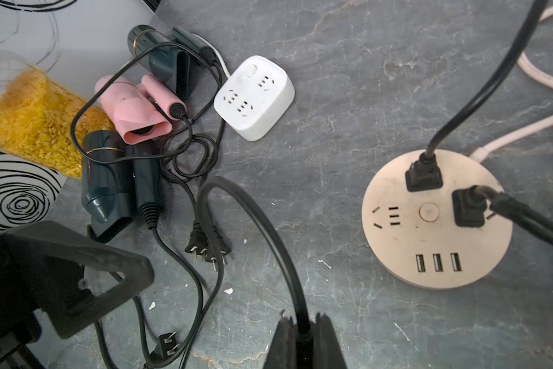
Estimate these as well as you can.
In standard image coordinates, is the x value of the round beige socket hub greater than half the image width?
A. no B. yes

B.

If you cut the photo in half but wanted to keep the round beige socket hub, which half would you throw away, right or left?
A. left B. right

A.

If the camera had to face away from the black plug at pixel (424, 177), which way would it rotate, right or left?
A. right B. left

B.

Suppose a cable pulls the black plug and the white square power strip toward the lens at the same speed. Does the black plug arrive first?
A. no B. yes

B.

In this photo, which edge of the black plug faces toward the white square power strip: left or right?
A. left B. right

A.

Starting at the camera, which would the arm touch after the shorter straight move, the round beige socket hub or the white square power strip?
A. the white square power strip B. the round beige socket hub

B.

